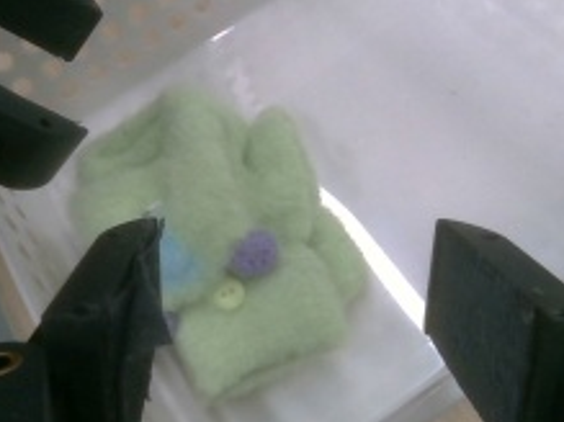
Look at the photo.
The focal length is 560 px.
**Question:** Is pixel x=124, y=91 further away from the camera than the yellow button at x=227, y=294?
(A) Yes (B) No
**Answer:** (A) Yes

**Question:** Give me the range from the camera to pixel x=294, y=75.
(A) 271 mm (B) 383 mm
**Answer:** (A) 271 mm

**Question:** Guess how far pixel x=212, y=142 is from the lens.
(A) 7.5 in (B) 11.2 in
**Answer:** (A) 7.5 in

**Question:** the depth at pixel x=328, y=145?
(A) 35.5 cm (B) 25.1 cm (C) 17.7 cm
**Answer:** (B) 25.1 cm

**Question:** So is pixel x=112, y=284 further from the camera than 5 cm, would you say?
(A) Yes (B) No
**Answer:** (A) Yes

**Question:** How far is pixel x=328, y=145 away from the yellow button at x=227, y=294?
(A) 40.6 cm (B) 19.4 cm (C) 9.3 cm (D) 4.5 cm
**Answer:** (C) 9.3 cm

